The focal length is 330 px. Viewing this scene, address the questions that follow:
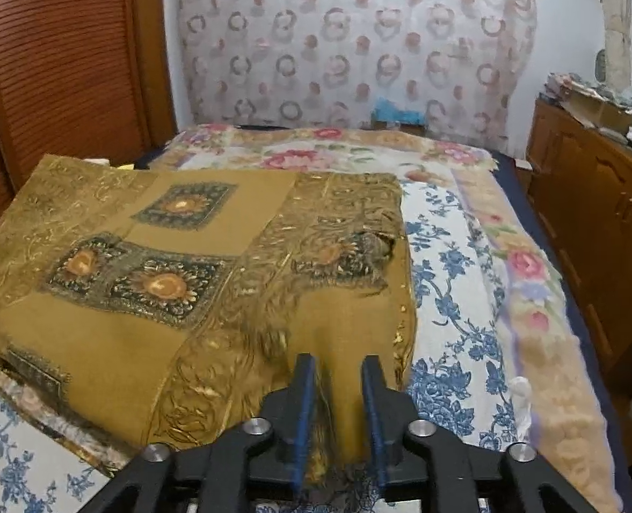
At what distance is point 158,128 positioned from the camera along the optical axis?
141.3 centimetres

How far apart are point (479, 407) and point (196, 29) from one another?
245.8 centimetres

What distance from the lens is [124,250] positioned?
0.277 meters

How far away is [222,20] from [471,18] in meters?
1.528

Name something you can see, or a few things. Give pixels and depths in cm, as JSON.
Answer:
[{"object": "bed", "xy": [458, 298], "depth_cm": 22.6}]

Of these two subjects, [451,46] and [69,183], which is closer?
[69,183]

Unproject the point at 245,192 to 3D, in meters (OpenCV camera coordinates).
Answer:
(-0.079, -0.072, 0.359)

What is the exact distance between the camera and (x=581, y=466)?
0.924 ft

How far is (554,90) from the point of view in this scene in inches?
51.41

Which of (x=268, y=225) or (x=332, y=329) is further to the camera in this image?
(x=268, y=225)

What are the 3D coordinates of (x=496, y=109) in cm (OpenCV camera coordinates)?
(107.6, -91.6, 165.3)

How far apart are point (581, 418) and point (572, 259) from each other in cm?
117.3

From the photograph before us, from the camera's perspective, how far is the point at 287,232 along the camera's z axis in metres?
0.287

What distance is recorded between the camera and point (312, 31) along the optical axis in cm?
168.5

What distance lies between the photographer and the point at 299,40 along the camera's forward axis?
1.733m

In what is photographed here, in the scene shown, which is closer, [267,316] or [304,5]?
[267,316]

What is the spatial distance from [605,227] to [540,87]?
114.4 cm

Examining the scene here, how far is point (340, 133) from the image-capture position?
137.2 centimetres
